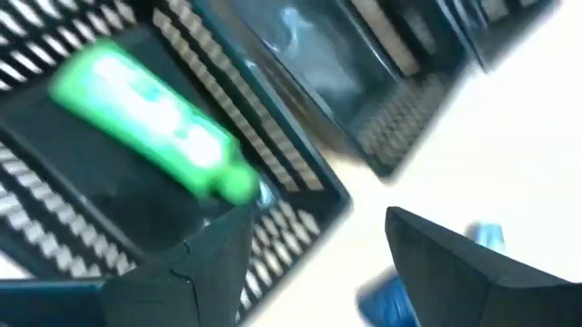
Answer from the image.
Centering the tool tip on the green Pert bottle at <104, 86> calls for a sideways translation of 9.2 centimetres left.
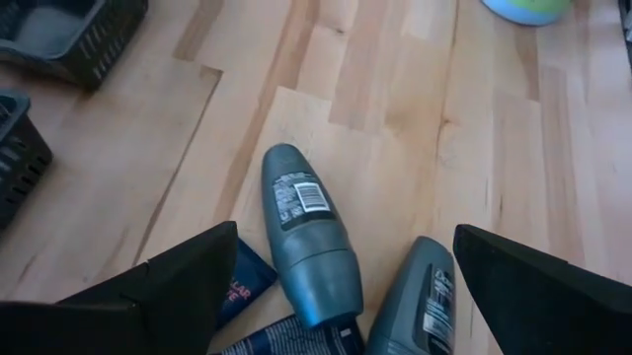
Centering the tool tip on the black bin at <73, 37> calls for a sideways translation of 15.0 centimetres left.
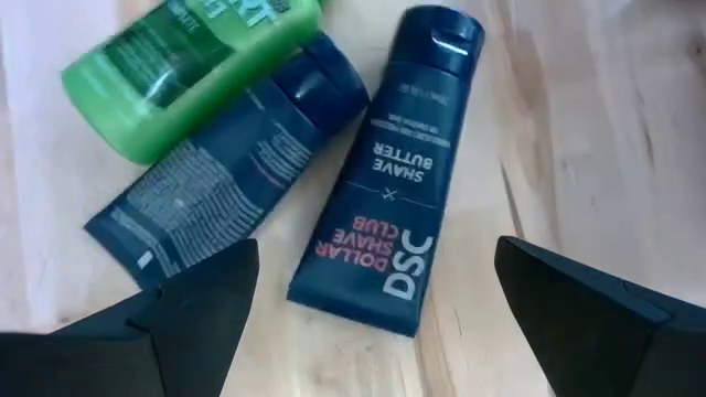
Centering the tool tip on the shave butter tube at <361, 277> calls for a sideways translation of 0.7 centimetres left.
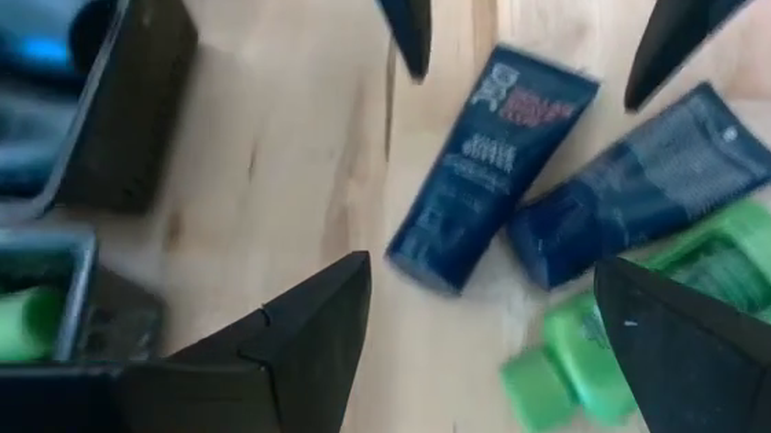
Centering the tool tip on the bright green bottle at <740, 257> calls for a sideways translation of 7.8 centimetres right.
